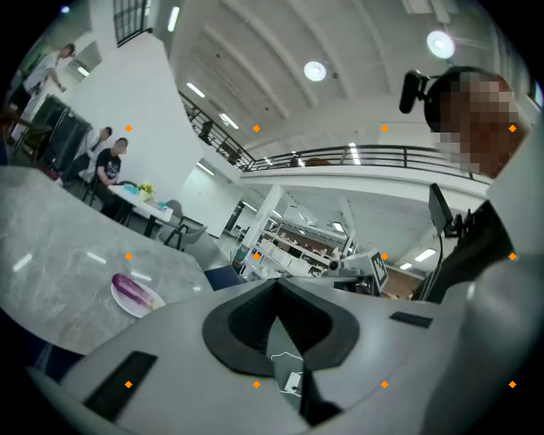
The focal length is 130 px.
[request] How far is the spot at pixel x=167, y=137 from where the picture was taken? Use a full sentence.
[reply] The camera sees the spot at pixel x=167, y=137 at a depth of 212 cm.
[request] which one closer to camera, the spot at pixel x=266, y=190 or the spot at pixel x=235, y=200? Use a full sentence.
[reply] Of the spot at pixel x=266, y=190 and the spot at pixel x=235, y=200, nearest the camera position is the spot at pixel x=266, y=190.
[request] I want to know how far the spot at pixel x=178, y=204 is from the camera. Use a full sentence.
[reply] The spot at pixel x=178, y=204 has a depth from the camera of 223 cm.
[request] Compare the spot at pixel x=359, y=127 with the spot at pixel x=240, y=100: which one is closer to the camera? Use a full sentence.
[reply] Between the spot at pixel x=240, y=100 and the spot at pixel x=359, y=127, the nearer to the camera turns out to be the spot at pixel x=359, y=127.
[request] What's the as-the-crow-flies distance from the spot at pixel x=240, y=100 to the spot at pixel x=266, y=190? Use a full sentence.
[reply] The segment joining the spot at pixel x=240, y=100 and the spot at pixel x=266, y=190 has a length of 515 cm.
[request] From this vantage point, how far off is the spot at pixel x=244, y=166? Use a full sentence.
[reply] Relative to the camera, the spot at pixel x=244, y=166 sits at a depth of 547 cm.
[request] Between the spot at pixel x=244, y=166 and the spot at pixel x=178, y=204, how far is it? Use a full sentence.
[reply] Measured point to point, the spot at pixel x=178, y=204 and the spot at pixel x=244, y=166 are 385 cm apart.
